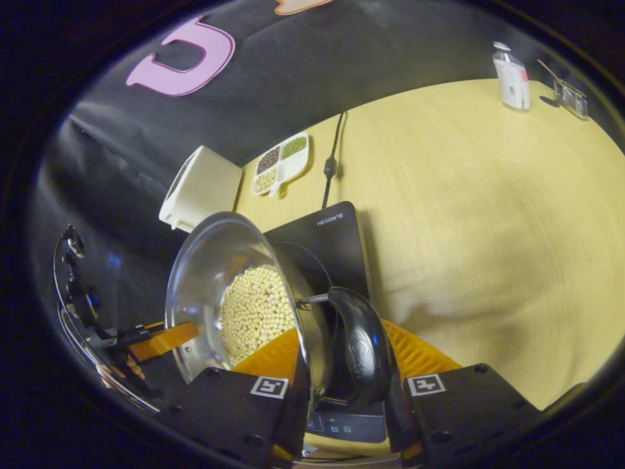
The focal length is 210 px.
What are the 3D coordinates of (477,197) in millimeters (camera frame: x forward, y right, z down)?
(184, 191, -53)

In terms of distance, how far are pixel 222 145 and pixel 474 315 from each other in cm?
65.8

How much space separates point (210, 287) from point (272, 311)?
12.1 cm

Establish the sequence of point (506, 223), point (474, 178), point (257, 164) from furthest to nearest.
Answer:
point (257, 164)
point (474, 178)
point (506, 223)

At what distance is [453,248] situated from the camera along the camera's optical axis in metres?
0.185

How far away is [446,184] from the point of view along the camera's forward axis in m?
0.216

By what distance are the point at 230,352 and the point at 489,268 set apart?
33.7 cm

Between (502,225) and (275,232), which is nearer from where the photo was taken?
(502,225)

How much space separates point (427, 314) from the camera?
177 mm

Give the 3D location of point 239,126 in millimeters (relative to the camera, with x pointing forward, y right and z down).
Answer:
(443, -197, -311)

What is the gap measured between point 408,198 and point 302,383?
9.88 inches

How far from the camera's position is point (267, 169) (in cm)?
45.5

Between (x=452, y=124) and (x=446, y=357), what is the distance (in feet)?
1.188

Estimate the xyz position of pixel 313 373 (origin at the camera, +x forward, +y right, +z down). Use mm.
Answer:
(85, -3, 81)

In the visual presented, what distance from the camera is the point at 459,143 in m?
0.220

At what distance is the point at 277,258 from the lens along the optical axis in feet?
0.403

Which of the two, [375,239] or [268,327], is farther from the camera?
[375,239]

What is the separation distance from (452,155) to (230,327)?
1.348 feet

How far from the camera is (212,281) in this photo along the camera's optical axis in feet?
0.887

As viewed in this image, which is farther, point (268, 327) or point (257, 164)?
point (257, 164)

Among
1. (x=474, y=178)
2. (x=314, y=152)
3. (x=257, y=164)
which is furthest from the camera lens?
(x=257, y=164)

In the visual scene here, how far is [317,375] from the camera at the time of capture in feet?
0.299

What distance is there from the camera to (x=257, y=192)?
1.442 feet
